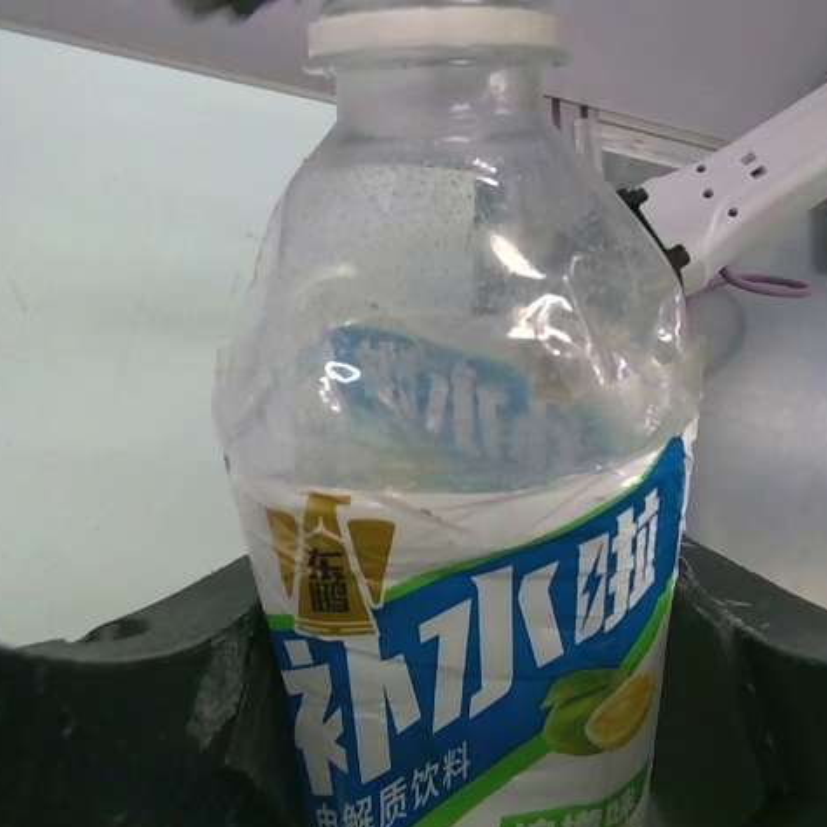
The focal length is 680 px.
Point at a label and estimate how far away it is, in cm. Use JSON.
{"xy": [473, 676], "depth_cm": 8.1}
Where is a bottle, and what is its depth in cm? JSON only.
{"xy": [457, 384], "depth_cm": 8.0}
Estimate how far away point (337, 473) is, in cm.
7.8
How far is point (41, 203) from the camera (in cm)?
48.6
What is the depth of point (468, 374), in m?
0.080
